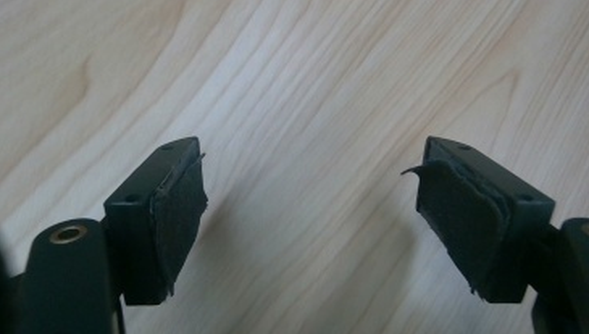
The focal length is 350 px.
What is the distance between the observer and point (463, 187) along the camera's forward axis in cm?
8.1

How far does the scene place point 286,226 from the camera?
0.375ft

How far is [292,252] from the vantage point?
111mm

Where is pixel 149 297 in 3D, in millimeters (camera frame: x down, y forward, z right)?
(27, 72, -30)

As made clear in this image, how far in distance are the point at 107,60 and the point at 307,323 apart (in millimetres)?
120

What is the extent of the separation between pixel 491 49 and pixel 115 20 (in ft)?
0.503

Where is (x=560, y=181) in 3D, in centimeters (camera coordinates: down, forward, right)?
(0.5, 12.0, 9.0)

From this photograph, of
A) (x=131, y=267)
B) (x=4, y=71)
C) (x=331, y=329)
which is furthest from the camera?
(x=4, y=71)

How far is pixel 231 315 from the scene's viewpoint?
0.342 ft

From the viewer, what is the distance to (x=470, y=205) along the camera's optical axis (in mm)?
79

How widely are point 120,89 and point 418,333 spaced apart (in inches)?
5.17

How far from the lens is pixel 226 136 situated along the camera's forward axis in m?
0.125

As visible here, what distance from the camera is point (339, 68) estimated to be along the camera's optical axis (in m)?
0.137

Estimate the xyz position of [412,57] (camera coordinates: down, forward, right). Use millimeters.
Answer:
(-44, 140, 47)

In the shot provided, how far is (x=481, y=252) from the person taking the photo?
0.247 feet

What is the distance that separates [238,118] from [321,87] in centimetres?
3.4

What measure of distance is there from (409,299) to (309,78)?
8.5 cm

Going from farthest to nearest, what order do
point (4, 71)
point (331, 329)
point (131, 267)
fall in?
point (4, 71)
point (331, 329)
point (131, 267)

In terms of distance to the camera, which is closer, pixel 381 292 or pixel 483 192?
pixel 483 192

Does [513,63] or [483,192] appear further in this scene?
[513,63]

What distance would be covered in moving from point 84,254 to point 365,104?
0.339 ft

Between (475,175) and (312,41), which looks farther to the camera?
(312,41)

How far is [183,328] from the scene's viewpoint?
0.102m
